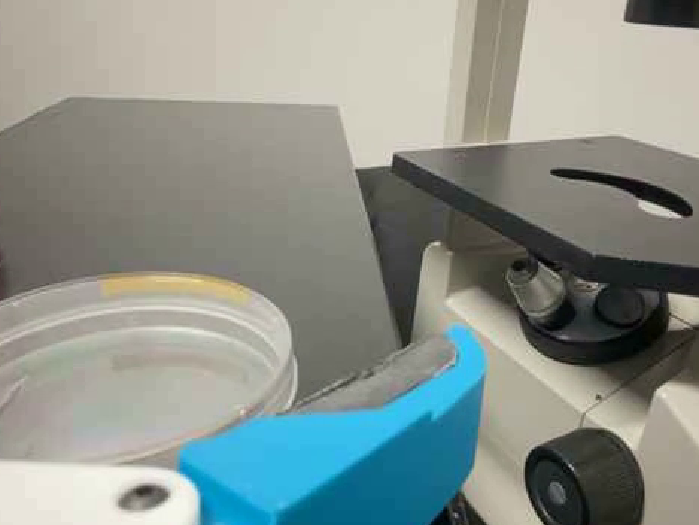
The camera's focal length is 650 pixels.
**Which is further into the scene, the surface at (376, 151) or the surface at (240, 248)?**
The surface at (376, 151)

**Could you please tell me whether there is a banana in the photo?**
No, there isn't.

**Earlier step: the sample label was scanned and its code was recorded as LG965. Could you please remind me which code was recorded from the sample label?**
LG965.

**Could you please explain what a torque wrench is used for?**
A torque wrench is used to tighten a bolt or nut to a specific torque.

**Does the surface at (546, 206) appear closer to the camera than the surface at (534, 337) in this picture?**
Yes

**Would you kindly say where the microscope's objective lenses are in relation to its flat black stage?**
Under the stage.

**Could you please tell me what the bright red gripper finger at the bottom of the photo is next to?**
The gripper finger is actually blue, and it is next to a clear round dish.

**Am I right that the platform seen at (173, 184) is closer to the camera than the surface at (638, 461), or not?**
No

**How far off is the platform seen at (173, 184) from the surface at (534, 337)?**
8.7 inches

